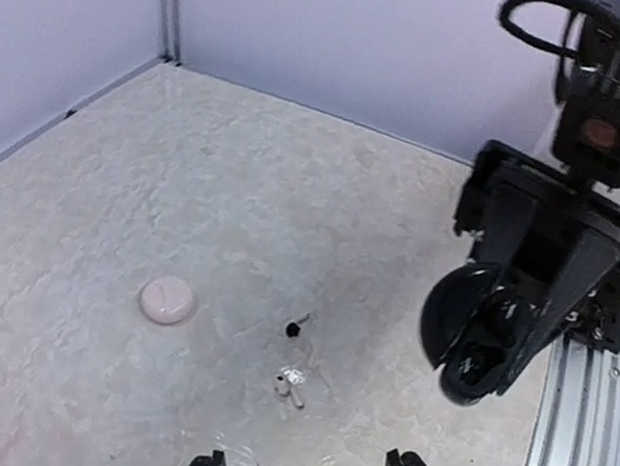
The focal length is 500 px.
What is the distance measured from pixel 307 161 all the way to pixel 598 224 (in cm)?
46.2

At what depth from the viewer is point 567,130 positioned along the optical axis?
0.165 meters

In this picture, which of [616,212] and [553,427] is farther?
[553,427]

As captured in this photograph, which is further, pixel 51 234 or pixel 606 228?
pixel 51 234

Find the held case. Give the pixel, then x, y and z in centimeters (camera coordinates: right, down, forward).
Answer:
[473,332], at (5.8, 3.5, 16.7)

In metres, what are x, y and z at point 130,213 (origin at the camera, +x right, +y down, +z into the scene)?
(-0.201, -0.022, 0.532)

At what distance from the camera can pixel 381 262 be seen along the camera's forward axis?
514 mm

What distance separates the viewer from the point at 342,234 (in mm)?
540

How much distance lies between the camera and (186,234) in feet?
1.698

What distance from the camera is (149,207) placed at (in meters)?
0.542

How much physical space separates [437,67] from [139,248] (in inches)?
18.93

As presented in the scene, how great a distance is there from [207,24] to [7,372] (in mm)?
666

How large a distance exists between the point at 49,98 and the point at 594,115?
73.2 cm

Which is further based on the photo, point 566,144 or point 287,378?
point 287,378

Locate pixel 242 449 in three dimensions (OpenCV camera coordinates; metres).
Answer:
(-0.051, 0.168, 0.356)

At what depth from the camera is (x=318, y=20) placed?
0.717m

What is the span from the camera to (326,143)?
2.175ft

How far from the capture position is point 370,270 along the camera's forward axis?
0.504m
